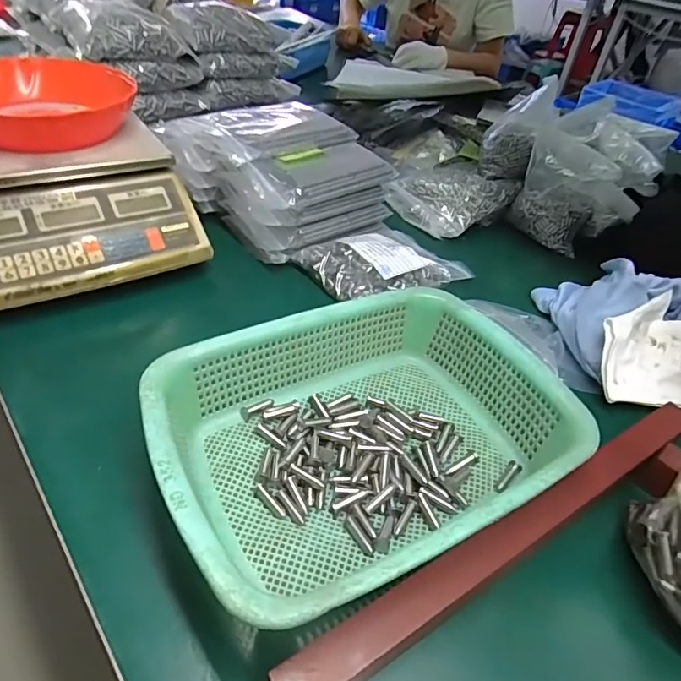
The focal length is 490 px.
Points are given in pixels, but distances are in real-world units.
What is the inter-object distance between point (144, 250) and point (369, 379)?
284 millimetres

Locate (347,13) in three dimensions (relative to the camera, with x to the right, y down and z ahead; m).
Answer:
(0.021, -0.969, 1.440)

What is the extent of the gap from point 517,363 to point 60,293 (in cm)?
44.3

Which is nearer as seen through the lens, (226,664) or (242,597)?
(242,597)

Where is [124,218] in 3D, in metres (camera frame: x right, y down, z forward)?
(-0.237, -0.134, 0.533)

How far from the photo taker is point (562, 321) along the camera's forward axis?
53.8 cm

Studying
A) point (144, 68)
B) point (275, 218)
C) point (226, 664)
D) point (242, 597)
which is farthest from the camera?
point (144, 68)

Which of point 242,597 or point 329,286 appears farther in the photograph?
point 329,286

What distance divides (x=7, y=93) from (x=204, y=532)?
62.7 cm

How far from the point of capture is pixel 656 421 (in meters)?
0.410

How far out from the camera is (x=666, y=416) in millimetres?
416

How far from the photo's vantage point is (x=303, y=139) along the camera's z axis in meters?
0.615

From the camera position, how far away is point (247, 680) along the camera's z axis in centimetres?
28.2

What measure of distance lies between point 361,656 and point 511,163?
0.669 m

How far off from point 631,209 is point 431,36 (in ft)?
3.181

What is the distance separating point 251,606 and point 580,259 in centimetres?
62.8

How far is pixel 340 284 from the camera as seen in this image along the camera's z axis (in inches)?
21.95

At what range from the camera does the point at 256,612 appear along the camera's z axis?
0.237 metres

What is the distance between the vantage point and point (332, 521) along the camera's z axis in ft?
1.178

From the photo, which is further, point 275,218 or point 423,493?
point 275,218

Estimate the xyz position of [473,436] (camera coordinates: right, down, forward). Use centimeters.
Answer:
(11.8, 8.5, 43.0)

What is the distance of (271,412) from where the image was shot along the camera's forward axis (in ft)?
1.363

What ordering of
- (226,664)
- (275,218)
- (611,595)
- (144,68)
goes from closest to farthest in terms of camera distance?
(226,664) < (611,595) < (275,218) < (144,68)
